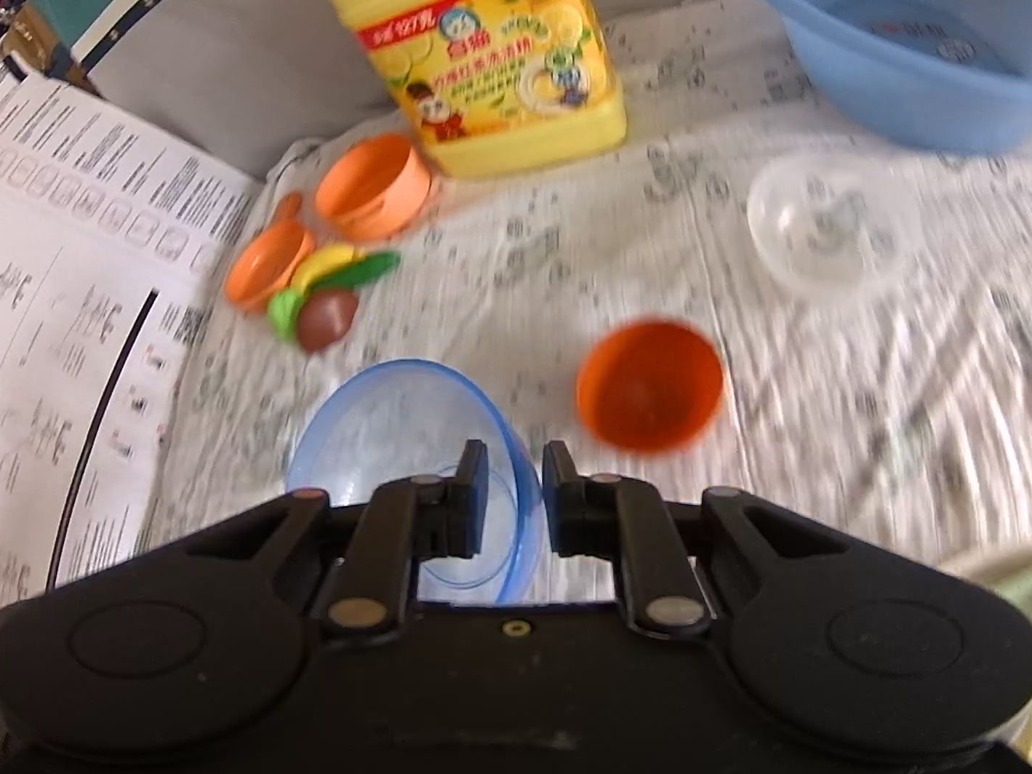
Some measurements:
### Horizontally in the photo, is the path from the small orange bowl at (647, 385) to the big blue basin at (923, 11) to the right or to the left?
right

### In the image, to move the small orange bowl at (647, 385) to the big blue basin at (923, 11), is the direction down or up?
up

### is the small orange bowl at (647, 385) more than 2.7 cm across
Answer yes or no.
yes

